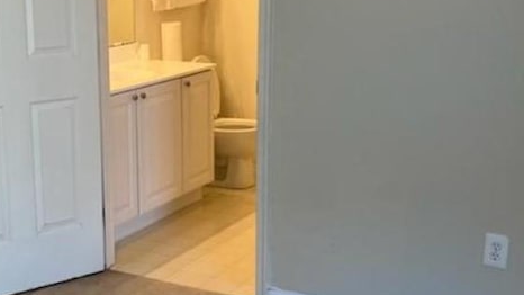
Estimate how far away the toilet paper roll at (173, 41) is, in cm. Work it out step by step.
Opposite edges: (171, 21), (172, 61)
Physical span ≈ 24.7 cm
Apparent span = √((172 − 171)² + (61 − 21)²) = 40 px
Focal length ≈ 860 px
Distance = focal length × physical span ÷ apparent span = 860 × 24.7 ÷ 40 = 531.0 cm
